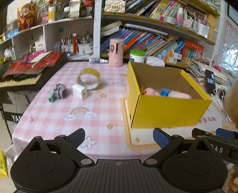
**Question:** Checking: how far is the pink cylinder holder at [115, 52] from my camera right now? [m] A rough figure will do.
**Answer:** 0.57 m

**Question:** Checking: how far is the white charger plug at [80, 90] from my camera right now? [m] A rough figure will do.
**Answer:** 0.36 m

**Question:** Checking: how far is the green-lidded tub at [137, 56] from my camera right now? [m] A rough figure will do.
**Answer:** 0.58 m

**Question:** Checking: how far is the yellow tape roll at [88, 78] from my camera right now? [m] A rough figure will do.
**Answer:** 0.50 m

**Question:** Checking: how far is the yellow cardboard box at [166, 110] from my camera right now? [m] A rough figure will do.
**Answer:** 0.26 m

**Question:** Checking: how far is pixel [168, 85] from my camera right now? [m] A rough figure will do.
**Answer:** 0.46 m

